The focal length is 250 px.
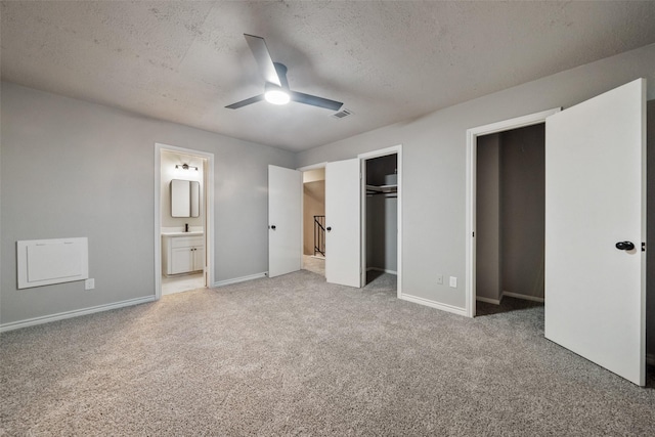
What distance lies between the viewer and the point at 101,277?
116 inches

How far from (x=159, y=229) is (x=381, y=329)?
10.3 feet

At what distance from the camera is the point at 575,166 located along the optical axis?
2.00 meters

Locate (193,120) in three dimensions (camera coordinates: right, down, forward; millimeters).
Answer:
(-1838, -1352, 3375)

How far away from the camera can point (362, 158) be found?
3918mm

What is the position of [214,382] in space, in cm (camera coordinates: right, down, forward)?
(-77, 112, 167)

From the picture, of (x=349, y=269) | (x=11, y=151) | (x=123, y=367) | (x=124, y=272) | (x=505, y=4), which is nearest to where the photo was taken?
(x=505, y=4)

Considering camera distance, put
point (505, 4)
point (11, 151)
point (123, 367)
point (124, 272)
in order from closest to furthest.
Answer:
1. point (505, 4)
2. point (123, 367)
3. point (11, 151)
4. point (124, 272)

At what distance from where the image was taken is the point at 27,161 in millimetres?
2521

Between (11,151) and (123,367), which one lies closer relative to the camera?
(123,367)

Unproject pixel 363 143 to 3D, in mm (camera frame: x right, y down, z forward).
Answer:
(583, -1199, 3936)

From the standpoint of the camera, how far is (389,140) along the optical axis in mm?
3570

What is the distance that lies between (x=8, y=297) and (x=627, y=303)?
17.4 ft

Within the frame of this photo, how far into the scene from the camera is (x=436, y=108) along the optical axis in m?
3.02

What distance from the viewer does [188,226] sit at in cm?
513

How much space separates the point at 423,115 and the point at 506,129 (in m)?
0.96

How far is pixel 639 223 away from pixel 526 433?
1537 mm

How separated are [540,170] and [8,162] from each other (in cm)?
605

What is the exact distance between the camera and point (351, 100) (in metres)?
2.81

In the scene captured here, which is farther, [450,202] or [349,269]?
[349,269]

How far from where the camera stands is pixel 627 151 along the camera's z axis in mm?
1687

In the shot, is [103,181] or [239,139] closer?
[103,181]

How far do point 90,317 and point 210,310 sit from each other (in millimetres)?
1258
